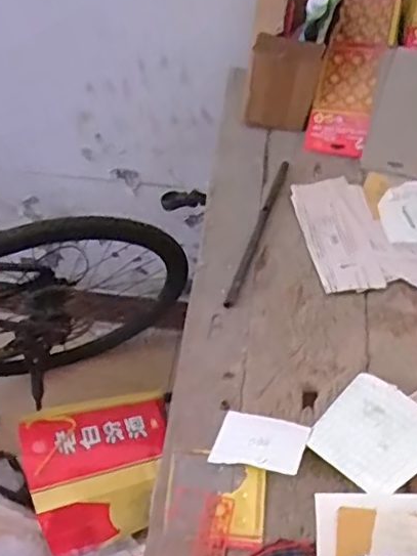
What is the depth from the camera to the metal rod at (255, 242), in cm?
81.4
